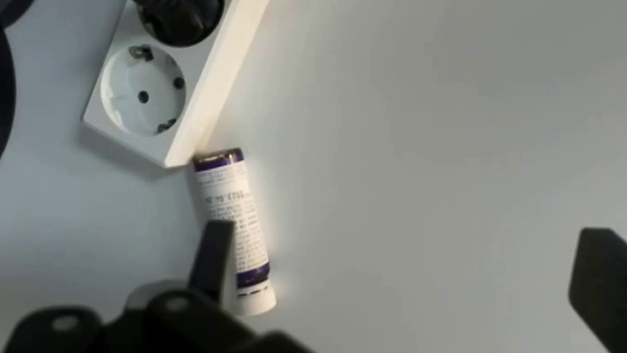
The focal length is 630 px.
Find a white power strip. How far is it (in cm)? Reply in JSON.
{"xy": [161, 84], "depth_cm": 28.5}
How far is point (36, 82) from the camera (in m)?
0.325
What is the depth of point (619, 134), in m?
0.262
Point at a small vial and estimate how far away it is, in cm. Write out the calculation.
Pixel: (219, 166)
Endpoints: (216, 152), (255, 313)
Apparent size = √((255 − 216)² + (313 − 152)²) = 166 px
Actual size ≈ 7.7 cm
Distance = focal length × actual size ÷ apparent size = 630 × 7.7 ÷ 166 = 29.2 cm
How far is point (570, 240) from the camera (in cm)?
27.3
